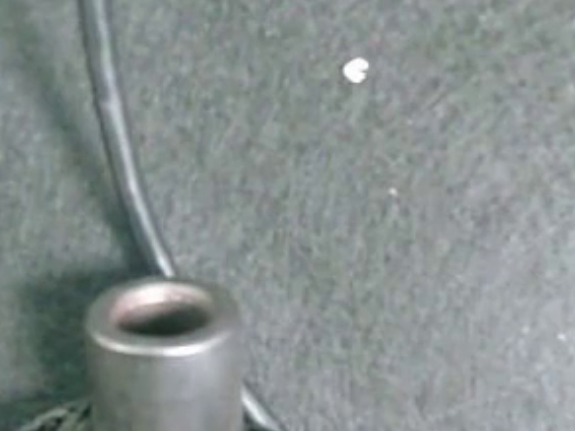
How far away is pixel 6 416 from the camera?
128 mm

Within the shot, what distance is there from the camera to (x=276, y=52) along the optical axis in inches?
5.20

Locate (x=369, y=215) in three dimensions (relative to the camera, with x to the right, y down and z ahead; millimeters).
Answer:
(12, 0, 131)

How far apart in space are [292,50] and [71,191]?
1.50 inches

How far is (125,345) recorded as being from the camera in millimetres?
103

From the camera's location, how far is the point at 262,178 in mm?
131

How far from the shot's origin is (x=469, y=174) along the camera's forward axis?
0.430 ft

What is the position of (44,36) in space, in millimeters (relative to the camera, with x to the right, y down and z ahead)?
(-36, -26, 132)

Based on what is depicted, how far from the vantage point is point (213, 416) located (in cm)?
10.7

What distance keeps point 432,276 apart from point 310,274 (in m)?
0.018

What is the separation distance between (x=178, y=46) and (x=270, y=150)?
0.020m

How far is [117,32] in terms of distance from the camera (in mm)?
132

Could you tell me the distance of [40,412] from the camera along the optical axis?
0.419ft

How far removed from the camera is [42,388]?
5.04 inches

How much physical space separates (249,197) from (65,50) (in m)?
0.035

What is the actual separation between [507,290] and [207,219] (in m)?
0.044

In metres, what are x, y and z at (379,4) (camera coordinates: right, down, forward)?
(0.013, -0.030, 0.133)

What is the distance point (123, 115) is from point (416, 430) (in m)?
0.063
